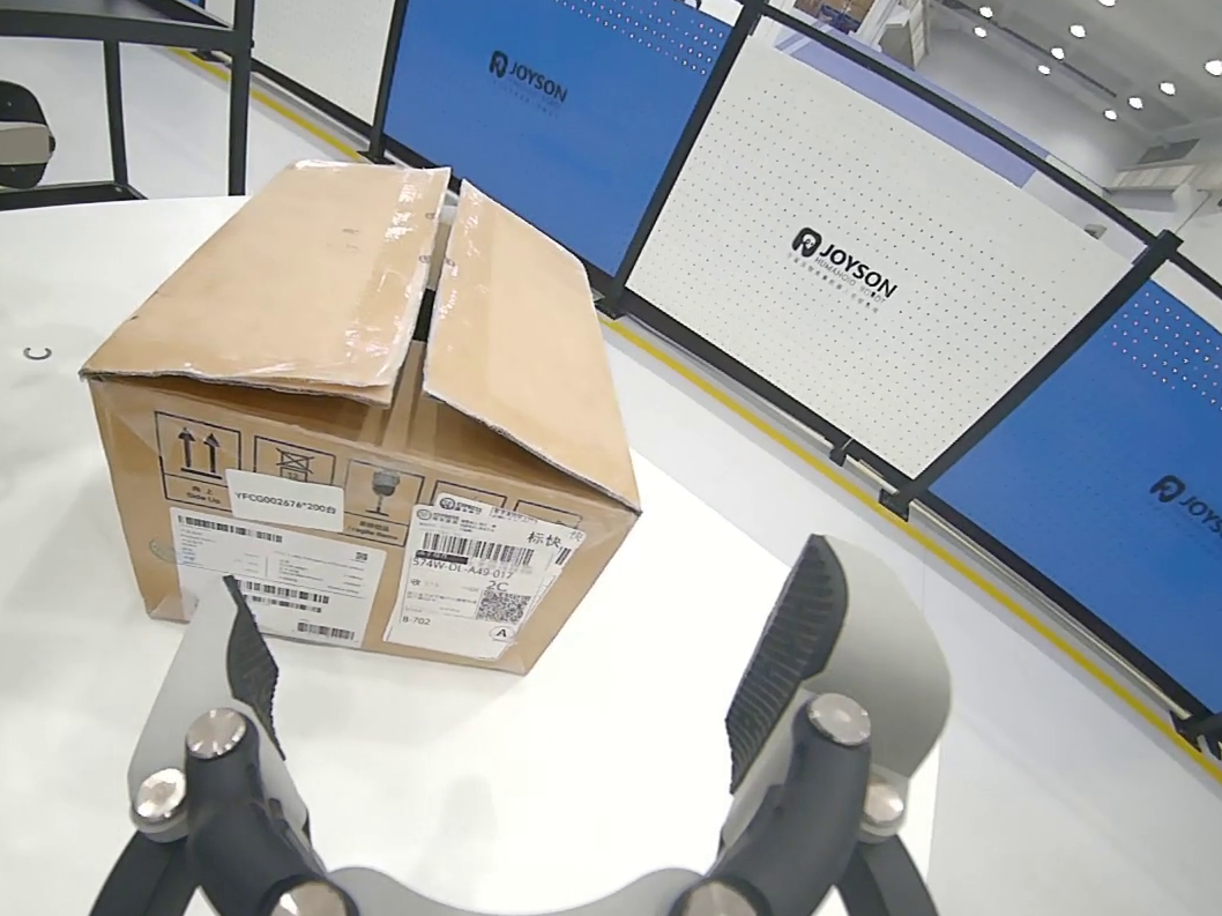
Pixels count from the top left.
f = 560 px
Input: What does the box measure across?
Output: Close to 0.235 metres.
